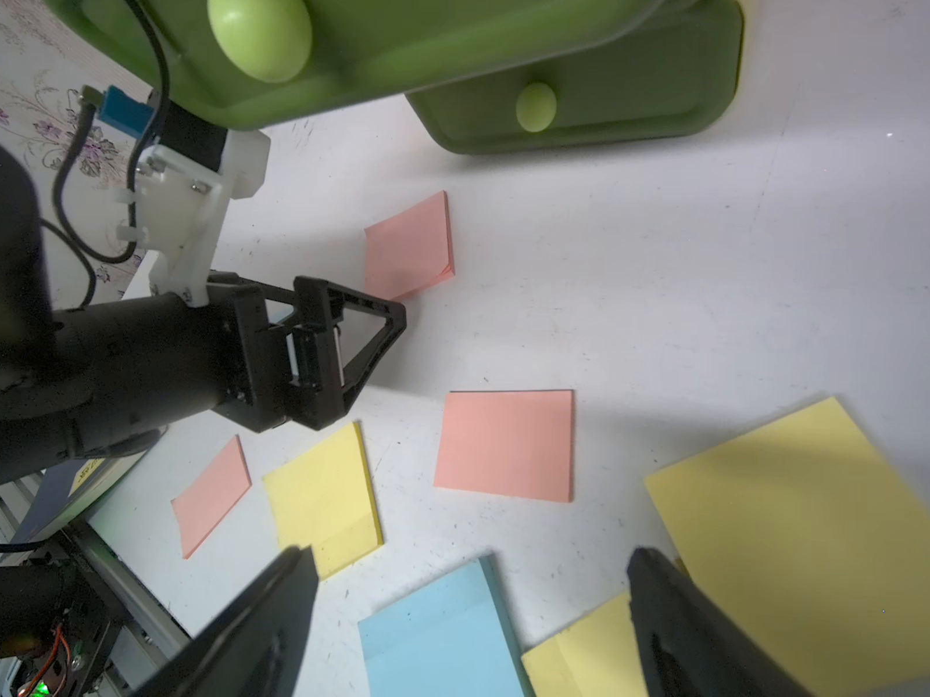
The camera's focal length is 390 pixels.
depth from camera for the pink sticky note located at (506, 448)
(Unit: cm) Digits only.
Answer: 21.0
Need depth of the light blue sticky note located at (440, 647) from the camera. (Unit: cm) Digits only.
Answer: 18.3
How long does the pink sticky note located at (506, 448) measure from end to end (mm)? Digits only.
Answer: 75
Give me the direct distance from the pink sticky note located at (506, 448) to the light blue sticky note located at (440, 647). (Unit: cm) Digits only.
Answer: 9.1
